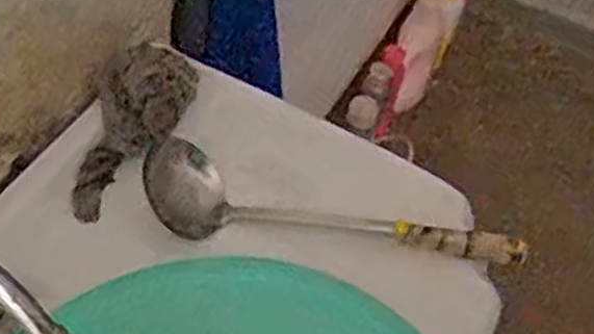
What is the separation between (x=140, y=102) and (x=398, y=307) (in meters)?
0.309

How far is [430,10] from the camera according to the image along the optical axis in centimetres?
182.3

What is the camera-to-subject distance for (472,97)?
179.9 cm

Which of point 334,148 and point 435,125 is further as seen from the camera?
point 435,125

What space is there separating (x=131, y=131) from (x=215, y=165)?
8.4 cm

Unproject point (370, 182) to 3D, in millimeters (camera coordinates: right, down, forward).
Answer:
(71, 16, 803)

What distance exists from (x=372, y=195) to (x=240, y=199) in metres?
0.126

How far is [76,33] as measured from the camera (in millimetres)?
790

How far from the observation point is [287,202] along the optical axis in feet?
2.588

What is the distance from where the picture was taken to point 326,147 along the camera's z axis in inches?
32.10

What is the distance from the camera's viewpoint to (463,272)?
2.495ft

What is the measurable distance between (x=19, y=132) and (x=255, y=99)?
0.225m

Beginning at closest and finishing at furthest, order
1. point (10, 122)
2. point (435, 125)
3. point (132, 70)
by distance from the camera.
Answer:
1. point (10, 122)
2. point (132, 70)
3. point (435, 125)

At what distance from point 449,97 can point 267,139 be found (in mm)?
1086

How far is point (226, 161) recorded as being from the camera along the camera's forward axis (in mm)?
793

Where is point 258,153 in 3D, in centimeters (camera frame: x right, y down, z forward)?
(-3.7, -1.2, 80.1)

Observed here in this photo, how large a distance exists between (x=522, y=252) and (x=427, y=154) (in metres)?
1.050

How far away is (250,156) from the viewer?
0.799m

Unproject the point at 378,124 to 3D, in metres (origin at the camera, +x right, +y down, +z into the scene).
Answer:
(0.169, -0.087, 1.743)

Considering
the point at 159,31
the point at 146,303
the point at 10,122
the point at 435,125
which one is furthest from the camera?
the point at 435,125

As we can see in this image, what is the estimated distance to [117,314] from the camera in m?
0.616

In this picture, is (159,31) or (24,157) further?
(159,31)

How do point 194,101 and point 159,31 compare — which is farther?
point 159,31
